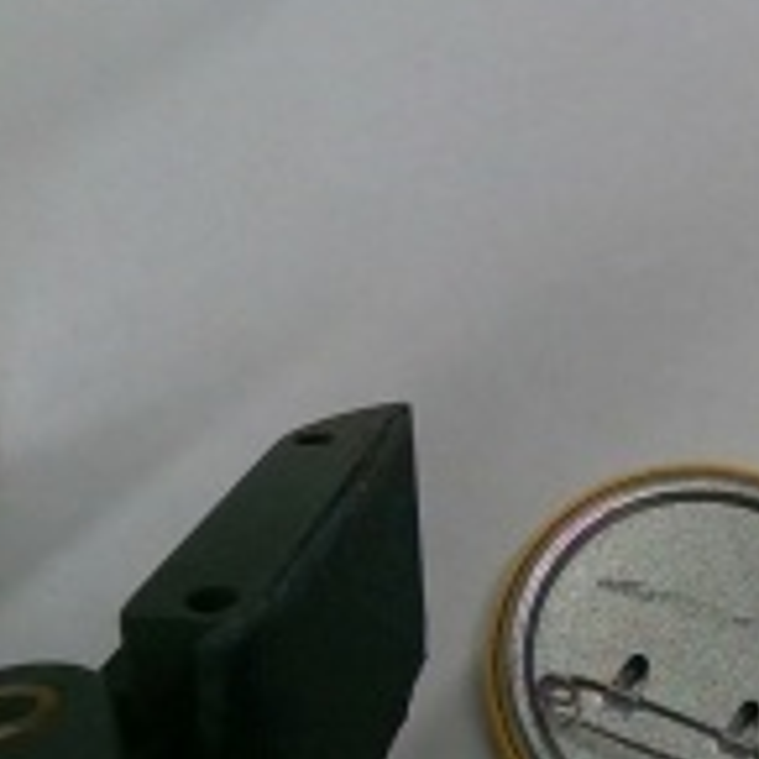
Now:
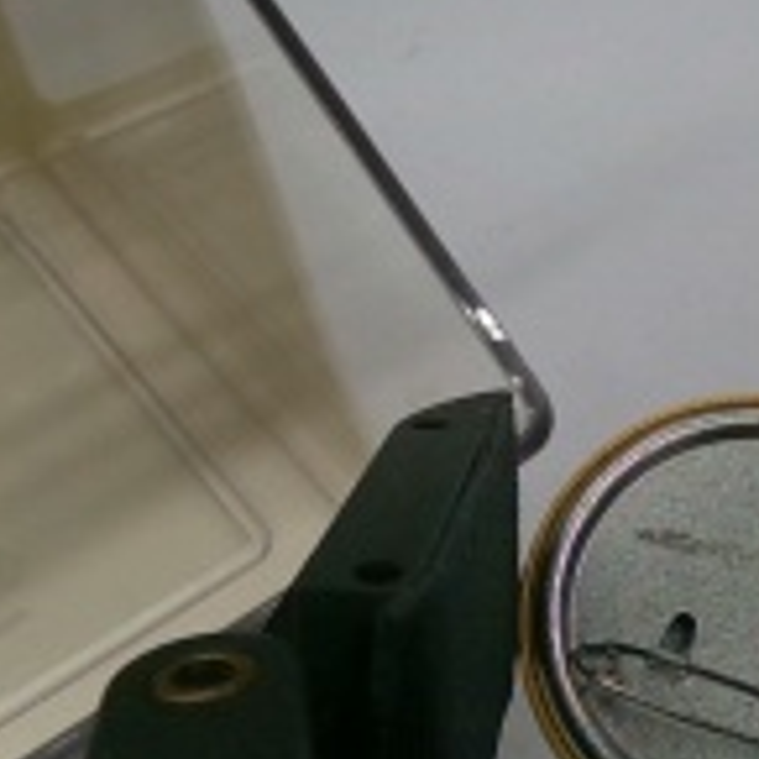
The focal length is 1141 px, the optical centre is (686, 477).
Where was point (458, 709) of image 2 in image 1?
on the gripper
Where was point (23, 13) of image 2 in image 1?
out of view
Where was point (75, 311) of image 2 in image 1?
out of view
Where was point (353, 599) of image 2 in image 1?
on the gripper
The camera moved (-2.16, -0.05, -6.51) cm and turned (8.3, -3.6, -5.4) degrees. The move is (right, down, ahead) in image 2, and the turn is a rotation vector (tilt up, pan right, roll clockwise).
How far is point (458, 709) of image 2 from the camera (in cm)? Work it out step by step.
Match in image 1: it moves with the camera, so can't triangulate
Depth by eye ≈ 8.0 cm
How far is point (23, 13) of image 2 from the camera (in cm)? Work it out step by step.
Match in image 1: out of view, so can't triangulate
Depth by eye ≈ 18.6 cm
